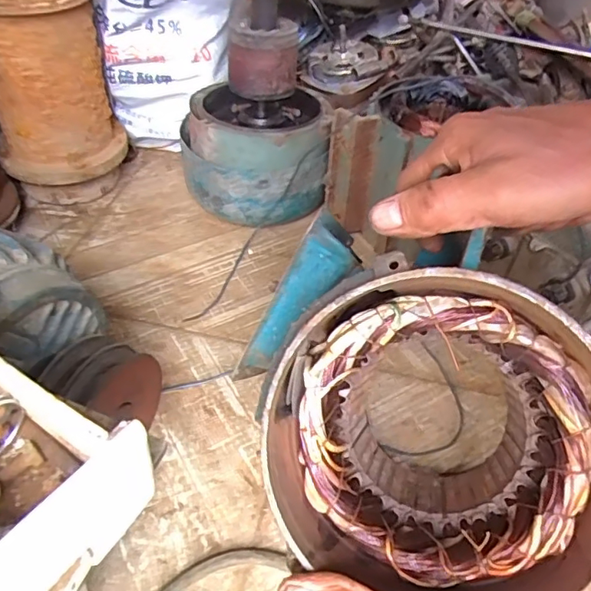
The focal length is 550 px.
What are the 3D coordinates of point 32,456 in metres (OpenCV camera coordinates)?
(-0.099, 0.061, 0.206)

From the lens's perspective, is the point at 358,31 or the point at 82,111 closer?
the point at 82,111

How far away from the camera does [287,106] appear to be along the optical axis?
27.21 inches

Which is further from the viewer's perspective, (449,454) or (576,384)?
(449,454)

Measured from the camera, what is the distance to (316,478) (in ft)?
0.932

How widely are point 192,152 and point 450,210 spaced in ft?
1.516

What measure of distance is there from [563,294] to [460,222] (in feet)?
0.804

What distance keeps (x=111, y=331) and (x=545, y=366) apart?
16.84 inches

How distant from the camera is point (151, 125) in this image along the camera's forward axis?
75.3 centimetres

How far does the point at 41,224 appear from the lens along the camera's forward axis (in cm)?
69.4

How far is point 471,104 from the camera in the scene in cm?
61.0

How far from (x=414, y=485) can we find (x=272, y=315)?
5.89 inches

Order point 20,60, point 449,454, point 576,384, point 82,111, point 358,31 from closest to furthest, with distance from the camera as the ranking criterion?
point 576,384 < point 449,454 < point 20,60 < point 82,111 < point 358,31

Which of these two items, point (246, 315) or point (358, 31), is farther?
point (358, 31)

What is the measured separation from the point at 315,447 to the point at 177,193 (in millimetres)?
531

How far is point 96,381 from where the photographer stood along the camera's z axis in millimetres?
354

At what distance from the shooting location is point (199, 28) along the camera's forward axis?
2.265 ft

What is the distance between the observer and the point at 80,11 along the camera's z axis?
579mm

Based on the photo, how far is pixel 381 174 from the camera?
0.591 m

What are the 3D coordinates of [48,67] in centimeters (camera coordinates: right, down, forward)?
(-26.5, -24.5, 58.4)

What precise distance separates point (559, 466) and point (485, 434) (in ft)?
0.768

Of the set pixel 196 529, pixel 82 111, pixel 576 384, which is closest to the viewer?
pixel 576 384

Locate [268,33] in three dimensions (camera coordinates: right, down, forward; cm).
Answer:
(-2.8, -27.3, 56.7)
